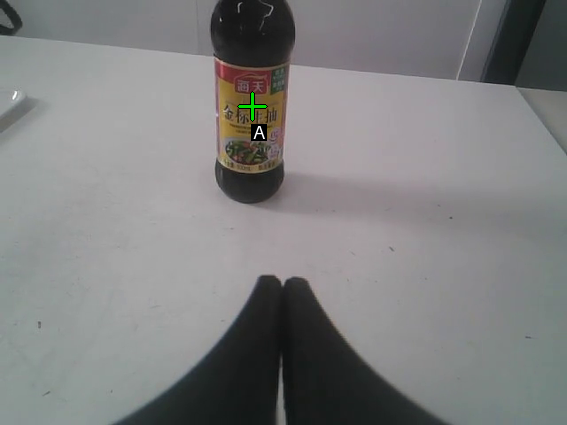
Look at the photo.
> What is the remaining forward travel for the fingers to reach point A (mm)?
241
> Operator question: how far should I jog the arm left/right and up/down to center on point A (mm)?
left: 20 and up: 17
